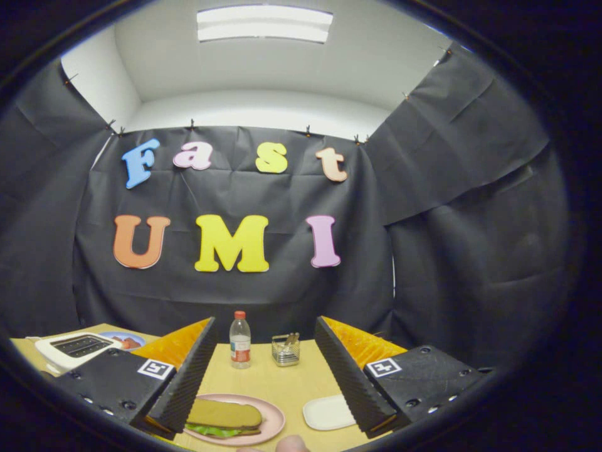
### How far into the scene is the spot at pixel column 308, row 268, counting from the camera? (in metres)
~0.988 metres

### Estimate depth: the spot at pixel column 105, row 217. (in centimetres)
~67.0 centimetres

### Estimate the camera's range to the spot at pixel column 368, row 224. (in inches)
~44.5 inches

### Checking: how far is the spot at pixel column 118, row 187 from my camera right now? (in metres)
~0.768 metres

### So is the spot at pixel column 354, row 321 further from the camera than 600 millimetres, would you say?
yes

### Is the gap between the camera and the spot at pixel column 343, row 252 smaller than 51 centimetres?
no

